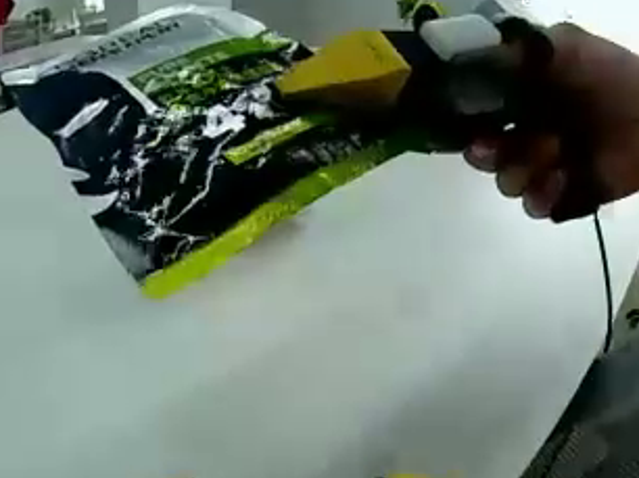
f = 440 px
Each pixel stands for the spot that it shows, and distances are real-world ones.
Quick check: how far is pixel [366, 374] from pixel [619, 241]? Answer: 37.1 centimeters
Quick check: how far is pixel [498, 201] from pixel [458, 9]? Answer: 30.6 centimeters
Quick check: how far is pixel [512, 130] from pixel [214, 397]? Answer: 22.2 centimeters
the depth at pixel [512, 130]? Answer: 20.8 centimeters
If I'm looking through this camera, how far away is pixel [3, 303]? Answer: 29.4 centimeters
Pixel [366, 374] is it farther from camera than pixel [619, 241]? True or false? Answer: False
